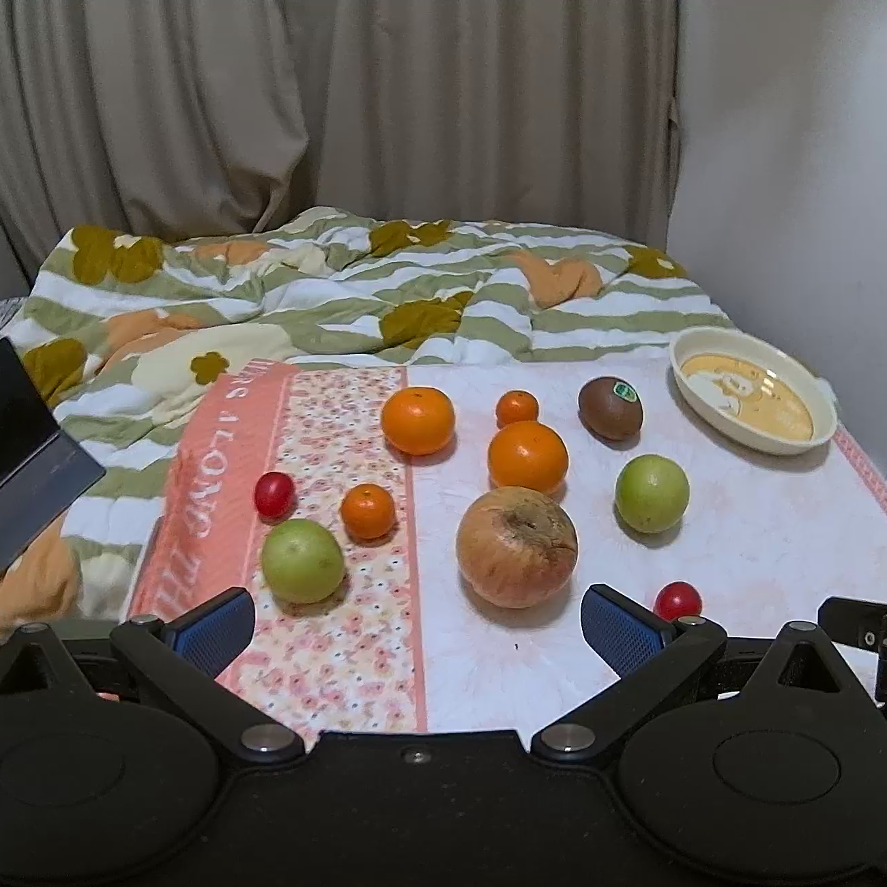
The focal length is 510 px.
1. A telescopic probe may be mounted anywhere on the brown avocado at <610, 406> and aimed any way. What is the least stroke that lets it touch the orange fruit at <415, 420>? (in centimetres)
11.4
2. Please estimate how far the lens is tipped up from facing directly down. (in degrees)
47
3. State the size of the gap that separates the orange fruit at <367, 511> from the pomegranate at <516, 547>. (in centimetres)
5.5
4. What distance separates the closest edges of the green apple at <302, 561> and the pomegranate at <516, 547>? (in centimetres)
6.6
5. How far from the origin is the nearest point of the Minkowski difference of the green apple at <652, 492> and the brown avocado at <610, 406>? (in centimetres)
6.2
